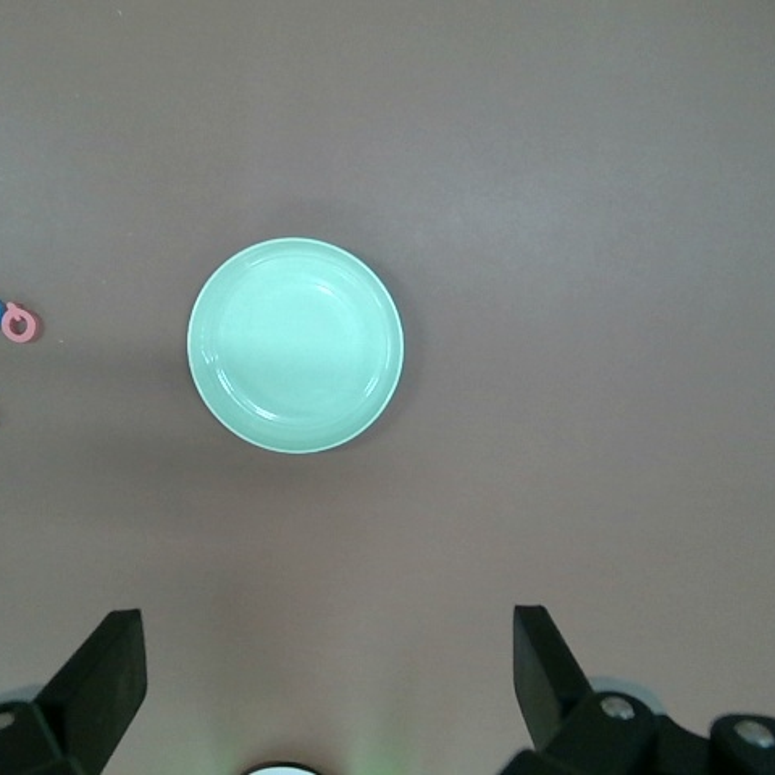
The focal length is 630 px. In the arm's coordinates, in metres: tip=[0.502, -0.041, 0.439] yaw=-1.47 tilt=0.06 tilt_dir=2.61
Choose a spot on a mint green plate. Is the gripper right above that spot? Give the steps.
Mint green plate: pixel (296, 331)
Spot straight below the gripper: (370, 377)
Gap right in the picture ≈ -0.070 m
Gap up in the picture ≈ 0.043 m
Picture right, in the arm's axes = (cos(yaw), sin(yaw)) = (cos(-1.47), sin(-1.47)) = (0.101, -0.995)
Picture up, in the arm's axes = (-sin(yaw), cos(yaw)) = (0.995, 0.101)
Move = gap right × picture right + gap up × picture up = -0.070 × (0.101, -0.995) + 0.043 × (0.995, 0.101) = (0.036, 0.074) m
New position = tip + move = (0.502, -0.041) + (0.036, 0.074) = (0.538, 0.033) m
Length of the move = √(0.036² + 0.074²) = 0.082 m
Lined up (within 0.02 m)? 0.082 ≥ 0.02, so no
